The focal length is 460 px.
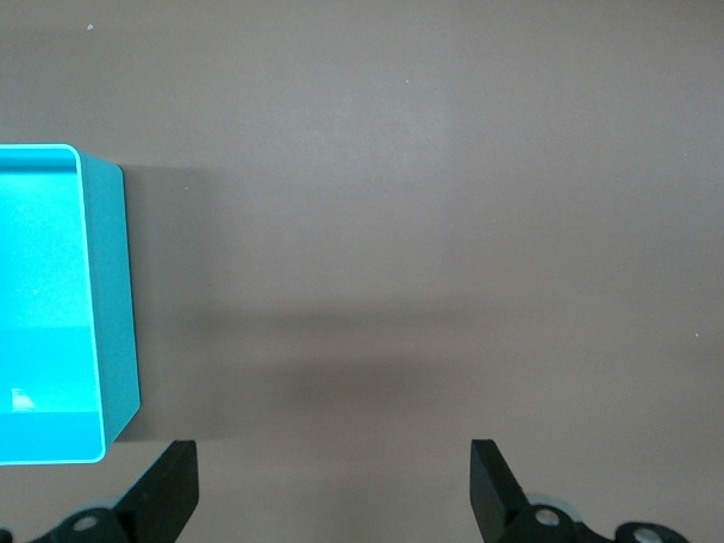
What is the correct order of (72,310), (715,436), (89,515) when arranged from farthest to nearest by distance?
(715,436)
(72,310)
(89,515)

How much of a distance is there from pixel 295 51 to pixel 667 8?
424 millimetres

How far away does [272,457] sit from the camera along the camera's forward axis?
0.588 meters

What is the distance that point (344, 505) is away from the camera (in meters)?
0.599

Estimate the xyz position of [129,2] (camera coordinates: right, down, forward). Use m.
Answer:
(-0.257, -0.296, 0.507)

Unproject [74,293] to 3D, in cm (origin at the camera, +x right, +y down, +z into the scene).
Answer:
(-34.5, 2.6, 55.2)

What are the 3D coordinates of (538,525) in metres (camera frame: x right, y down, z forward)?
(0.039, 0.056, 0.100)

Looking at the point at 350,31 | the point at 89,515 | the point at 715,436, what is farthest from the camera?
the point at 715,436

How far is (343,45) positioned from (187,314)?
14.30 inches

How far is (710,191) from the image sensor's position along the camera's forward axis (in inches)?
21.64

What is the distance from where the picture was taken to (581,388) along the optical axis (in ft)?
1.912

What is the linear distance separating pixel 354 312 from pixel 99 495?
408 millimetres

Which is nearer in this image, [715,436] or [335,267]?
[335,267]

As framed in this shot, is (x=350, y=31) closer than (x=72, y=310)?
Yes

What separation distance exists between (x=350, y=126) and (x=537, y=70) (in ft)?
0.734

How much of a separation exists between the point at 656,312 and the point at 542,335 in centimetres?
14.7

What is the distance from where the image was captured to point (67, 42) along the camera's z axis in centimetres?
51.2

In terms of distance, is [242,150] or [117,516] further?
[242,150]

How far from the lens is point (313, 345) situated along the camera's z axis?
567 millimetres

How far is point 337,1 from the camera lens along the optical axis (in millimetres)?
511

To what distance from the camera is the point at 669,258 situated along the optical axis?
561 millimetres

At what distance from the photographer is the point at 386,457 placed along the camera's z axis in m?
0.591

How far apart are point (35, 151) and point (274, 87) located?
0.817ft
